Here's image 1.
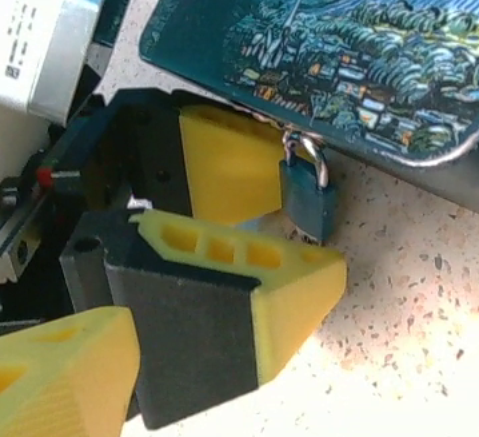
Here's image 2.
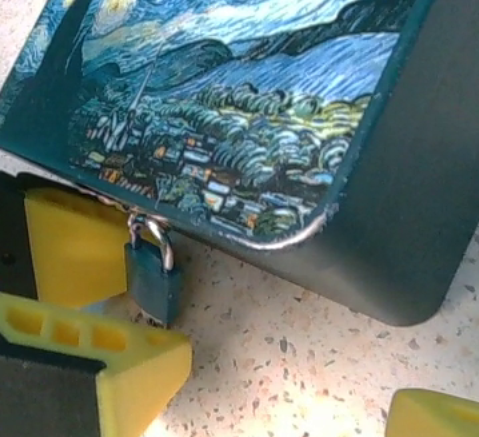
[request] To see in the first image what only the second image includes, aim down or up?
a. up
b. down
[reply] a. up
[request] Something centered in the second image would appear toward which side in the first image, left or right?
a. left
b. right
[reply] b. right
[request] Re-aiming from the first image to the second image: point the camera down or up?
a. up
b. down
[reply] a. up
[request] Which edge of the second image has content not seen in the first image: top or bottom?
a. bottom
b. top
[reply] b. top
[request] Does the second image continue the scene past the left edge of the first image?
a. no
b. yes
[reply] a. no
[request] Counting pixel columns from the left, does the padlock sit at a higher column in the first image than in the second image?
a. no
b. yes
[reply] b. yes
